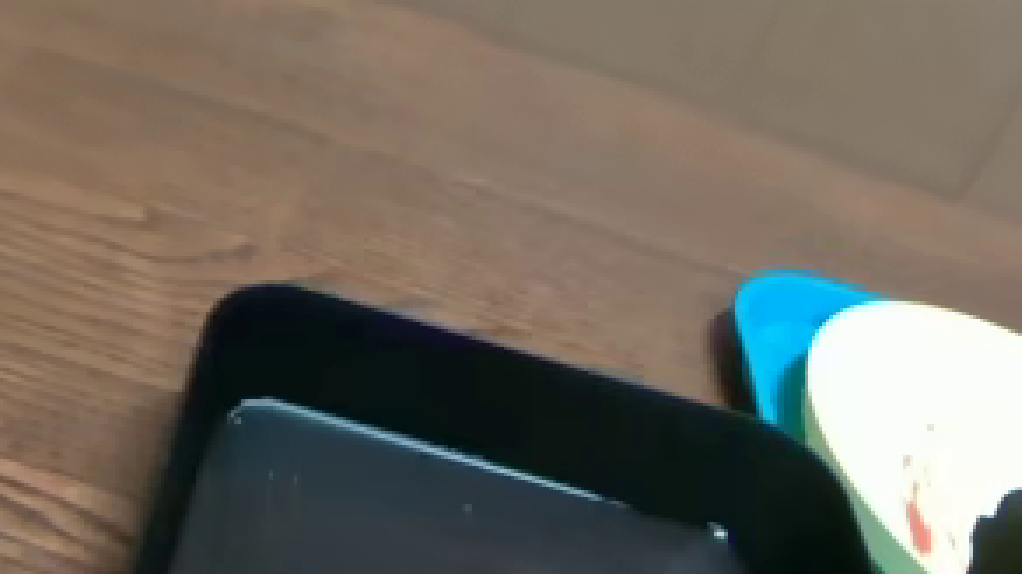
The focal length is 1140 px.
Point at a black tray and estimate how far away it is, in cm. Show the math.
Pixel: (446, 505)
Edges: (148, 526), (855, 526)
Size in the image = 855 - 148 = 707 px
Real size ≈ 19.1 cm
Depth = focal length * real size / size in the image = 1140 * 19.1 / 707 = 30.8 cm
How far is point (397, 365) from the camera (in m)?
0.327
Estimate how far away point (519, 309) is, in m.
0.423
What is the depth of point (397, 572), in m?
0.301
